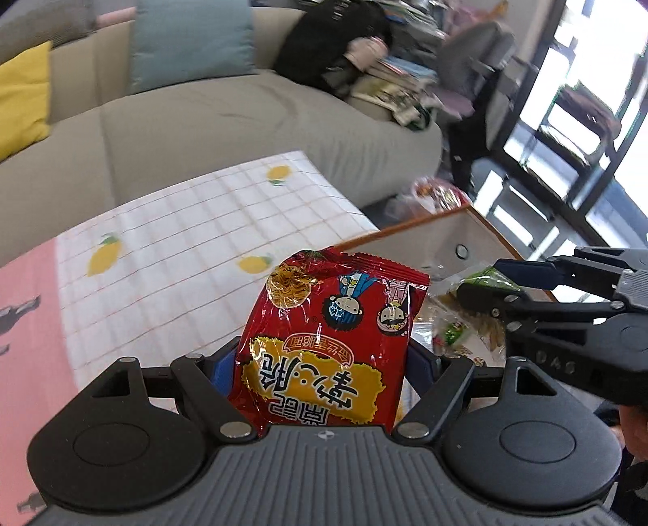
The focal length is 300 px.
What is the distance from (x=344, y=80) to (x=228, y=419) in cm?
104.5

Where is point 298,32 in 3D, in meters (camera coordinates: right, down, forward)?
(-0.095, -0.832, 0.814)

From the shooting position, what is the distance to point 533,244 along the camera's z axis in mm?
1664

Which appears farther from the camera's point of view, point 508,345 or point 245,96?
point 245,96

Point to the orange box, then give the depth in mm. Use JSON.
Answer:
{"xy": [442, 239], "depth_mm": 417}

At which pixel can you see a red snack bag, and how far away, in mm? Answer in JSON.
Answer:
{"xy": [332, 344], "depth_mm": 128}

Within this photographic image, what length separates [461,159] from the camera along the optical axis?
1144mm

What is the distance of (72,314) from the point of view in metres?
0.288

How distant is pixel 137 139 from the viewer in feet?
1.778

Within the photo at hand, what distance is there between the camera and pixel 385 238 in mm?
319

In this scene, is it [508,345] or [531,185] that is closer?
[508,345]

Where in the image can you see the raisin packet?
(484, 279)

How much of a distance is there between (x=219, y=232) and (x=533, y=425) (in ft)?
1.418

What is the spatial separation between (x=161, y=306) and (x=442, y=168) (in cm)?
128.1

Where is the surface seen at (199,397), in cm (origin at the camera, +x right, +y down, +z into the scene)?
(-3.4, 3.4, 7.1)

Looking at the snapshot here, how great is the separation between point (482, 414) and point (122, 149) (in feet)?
2.409

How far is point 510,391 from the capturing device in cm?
6.8

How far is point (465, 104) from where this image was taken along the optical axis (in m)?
1.063

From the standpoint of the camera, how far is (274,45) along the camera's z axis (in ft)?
3.077

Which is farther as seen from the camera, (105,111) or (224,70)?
(224,70)
